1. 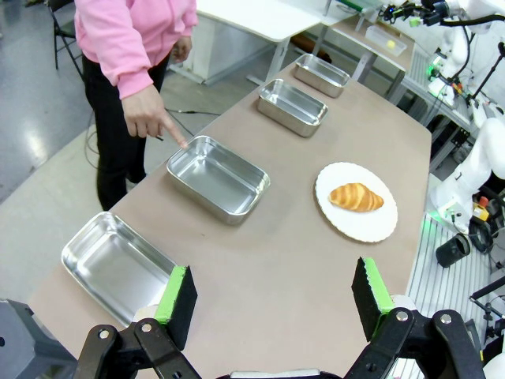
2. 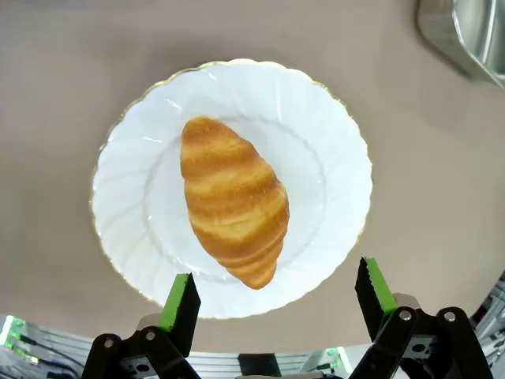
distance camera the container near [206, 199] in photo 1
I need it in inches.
about 20.0 in
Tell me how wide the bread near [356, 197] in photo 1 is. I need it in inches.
about 2.7 in
